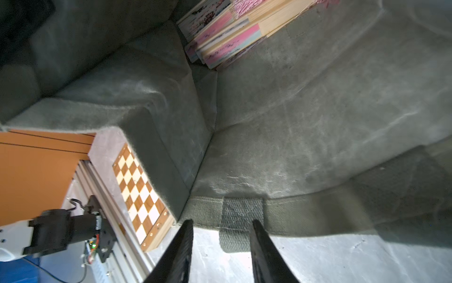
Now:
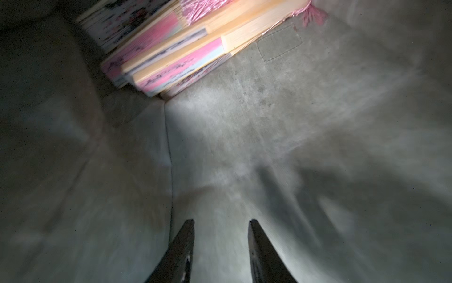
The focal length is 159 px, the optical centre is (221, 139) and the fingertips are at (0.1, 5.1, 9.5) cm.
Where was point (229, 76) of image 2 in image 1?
[263, 50]
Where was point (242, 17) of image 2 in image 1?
[274, 8]
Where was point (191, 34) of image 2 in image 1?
[238, 23]
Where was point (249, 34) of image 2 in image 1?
[279, 20]
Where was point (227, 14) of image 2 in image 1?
[263, 7]
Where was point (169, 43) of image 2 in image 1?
[224, 29]
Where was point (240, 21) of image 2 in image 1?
[272, 11]
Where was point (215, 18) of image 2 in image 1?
[255, 11]
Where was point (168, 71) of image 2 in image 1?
[222, 49]
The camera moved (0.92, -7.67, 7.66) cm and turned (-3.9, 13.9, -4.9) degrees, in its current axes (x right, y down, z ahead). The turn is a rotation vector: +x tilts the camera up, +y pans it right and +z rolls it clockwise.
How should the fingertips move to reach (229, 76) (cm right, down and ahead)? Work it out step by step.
Same point in image 1: (263, 50)
Lens distortion: small, but non-square pixels can throw off triangulation
Depth by eye ≈ 20.5 cm
Right of the camera ≈ 1.1 cm
Down from the camera ≈ -7.5 cm
Offset = (right, down, depth) - fingertips = (1.1, -7.5, 20.5) - (0.1, 5.1, 9.5) = (1.0, -12.6, 11.0) cm
Between the fingers? no
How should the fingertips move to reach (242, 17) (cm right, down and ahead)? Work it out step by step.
Same point in image 1: (274, 8)
Lens distortion: small, but non-square pixels can throw off triangulation
Depth by eye ≈ 17.2 cm
Right of the camera ≈ 2.3 cm
Down from the camera ≈ -12.3 cm
Offset = (right, down, depth) - fingertips = (2.3, -12.3, 17.2) - (0.1, 5.1, 9.5) = (2.2, -17.4, 7.7) cm
Between the fingers? no
